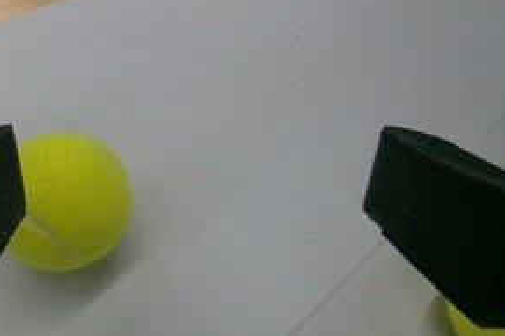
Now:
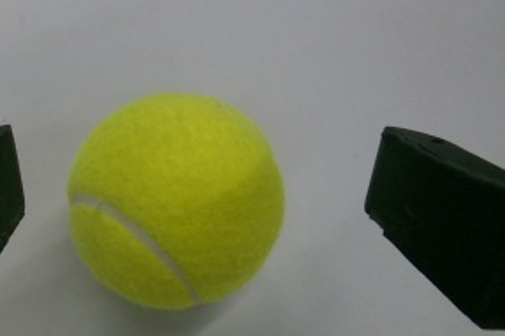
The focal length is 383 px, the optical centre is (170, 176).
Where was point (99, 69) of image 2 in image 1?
[26, 129]
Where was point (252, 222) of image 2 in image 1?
[94, 202]
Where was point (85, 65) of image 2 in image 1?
[16, 128]
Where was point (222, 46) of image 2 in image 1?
[117, 102]
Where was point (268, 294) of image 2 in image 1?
[151, 267]
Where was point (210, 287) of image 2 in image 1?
[75, 246]
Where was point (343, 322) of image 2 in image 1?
[208, 281]
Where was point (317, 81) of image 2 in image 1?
[189, 117]
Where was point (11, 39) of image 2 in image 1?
out of view
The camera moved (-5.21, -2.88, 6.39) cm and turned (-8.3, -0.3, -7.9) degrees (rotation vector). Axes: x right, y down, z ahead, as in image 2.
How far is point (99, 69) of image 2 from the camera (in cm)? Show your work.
In image 1: (26, 129)
Lens distortion: small
With the camera's turn undone = (26, 129) rotated by (8.3, 0.3, 7.9) degrees = (36, 51)
Disparity in x = 36 - 99 = -63 px
Pixels from centre = 36 - 170 = -134 px
Depth = (focal length * move right - pixels from centre * move ahead) / disparity = (383 * (-5.21) - (-134) * 6.39) / (-63) = (-1995.43 - (-856.26)) / (-63) = -1139.17 / (-63) = 18.1 cm
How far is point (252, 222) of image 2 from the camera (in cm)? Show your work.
In image 1: (94, 202)
Lens distortion: small
With the camera's turn undone = (94, 202) rotated by (8.3, 0.3, 7.9) degrees = (97, 136)
Disparity in x = 97 - 252 = -155 px
Pixels from centre = 97 - 170 = -73 px
Depth = (focal length * move right - pixels from centre * move ahead) / disparity = (383 * (-5.21) - (-73) * 6.39) / (-155) = (-1995.43 - (-466.47)) / (-155) = -1528.96 / (-155) = 9.9 cm
